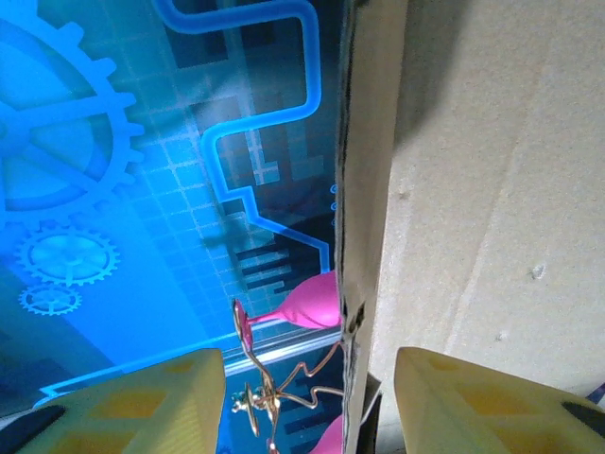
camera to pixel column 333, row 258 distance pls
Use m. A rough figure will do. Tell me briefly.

From the lens, pixel column 333, row 258 is about 0.68m away.

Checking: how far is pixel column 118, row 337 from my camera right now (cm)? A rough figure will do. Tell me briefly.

Pixel column 118, row 337 is at a depth of 67cm.

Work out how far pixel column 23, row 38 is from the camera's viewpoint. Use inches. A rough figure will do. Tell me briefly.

The depth of pixel column 23, row 38 is 13in.

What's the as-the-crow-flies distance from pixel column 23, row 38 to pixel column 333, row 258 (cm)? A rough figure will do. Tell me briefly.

Pixel column 23, row 38 and pixel column 333, row 258 are 52cm apart.

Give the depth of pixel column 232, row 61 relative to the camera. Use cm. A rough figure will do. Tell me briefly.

Pixel column 232, row 61 sits 38cm from the camera.

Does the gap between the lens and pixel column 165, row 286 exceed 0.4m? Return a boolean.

True

